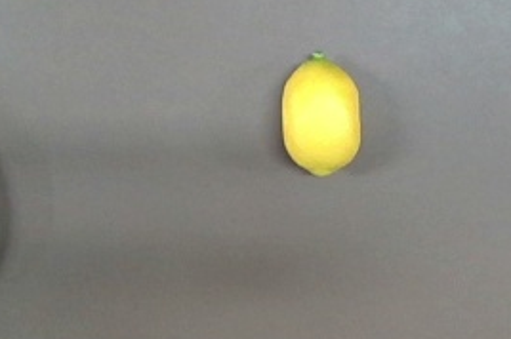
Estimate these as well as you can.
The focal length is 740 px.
[request] What's the depth to the lemon at (321,111)? Reply in plain English.
[reply] Somewhere near 54.1 cm.
[request] Would a 2.9 cm slot accommodate the lemon at (321,111) widthwise?
[reply] no
[request] Guess the length of the lemon at (321,111). Reply in plain English.
[reply] It measures roughly 9.3 cm.
